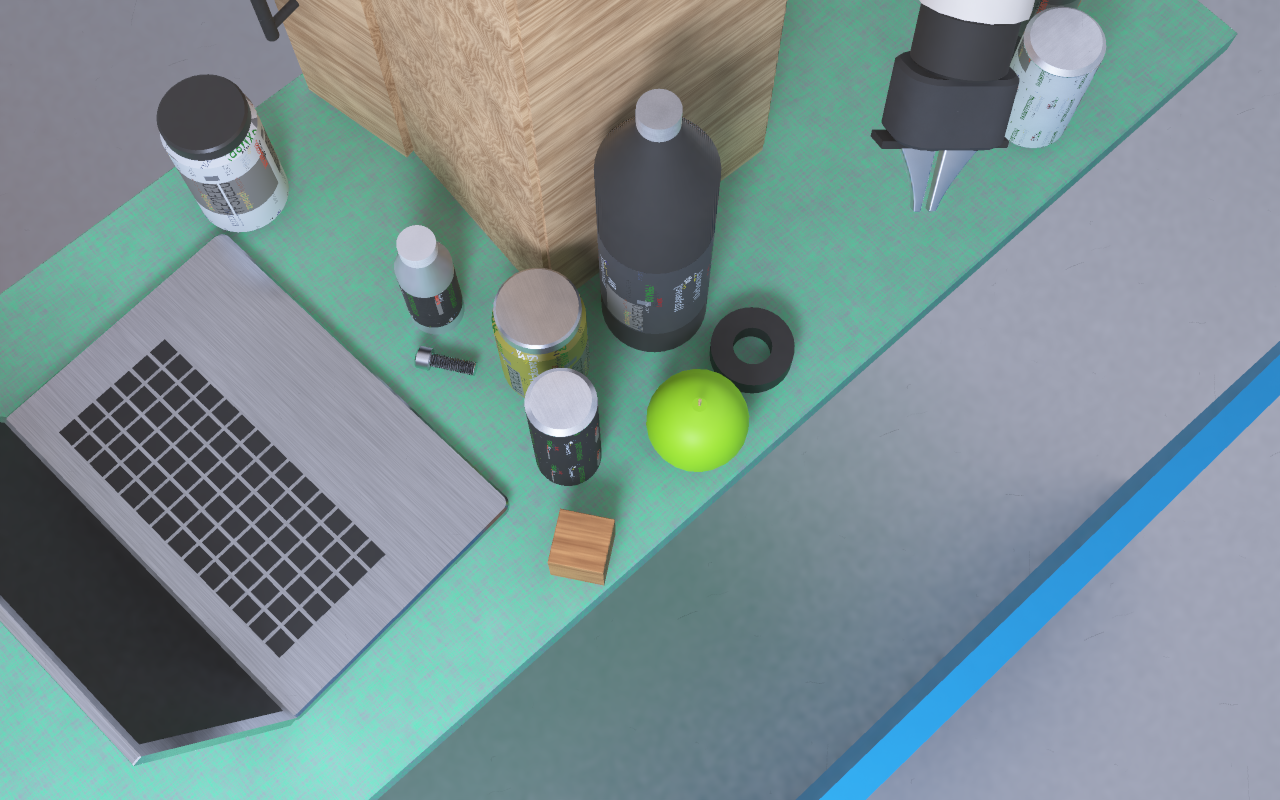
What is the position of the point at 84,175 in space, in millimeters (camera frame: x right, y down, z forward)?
(-847, -342, 2254)

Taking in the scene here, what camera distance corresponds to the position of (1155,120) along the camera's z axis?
229.0 cm

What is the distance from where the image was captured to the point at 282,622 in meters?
1.134

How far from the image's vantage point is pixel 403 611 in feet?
3.735

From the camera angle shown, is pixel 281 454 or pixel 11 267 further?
pixel 11 267

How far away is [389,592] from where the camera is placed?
1.142 meters

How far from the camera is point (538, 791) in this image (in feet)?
6.391

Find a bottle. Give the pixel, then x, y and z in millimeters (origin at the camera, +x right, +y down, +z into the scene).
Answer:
[656, 224], at (11, -119, 1003)

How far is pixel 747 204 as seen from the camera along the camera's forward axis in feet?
4.162

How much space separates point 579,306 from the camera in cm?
110.8

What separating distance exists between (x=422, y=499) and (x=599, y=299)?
225 millimetres

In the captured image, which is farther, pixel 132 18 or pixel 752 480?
pixel 132 18

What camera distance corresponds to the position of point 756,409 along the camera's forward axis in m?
1.206

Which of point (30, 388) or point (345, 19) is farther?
point (30, 388)

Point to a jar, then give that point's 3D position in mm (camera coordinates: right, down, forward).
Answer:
(222,152), at (-322, -191, 1139)

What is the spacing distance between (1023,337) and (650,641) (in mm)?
708

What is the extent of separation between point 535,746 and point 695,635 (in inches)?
10.29

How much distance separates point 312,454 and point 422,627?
16.6 cm

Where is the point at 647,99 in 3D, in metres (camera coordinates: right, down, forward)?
(0.005, -0.193, 0.947)
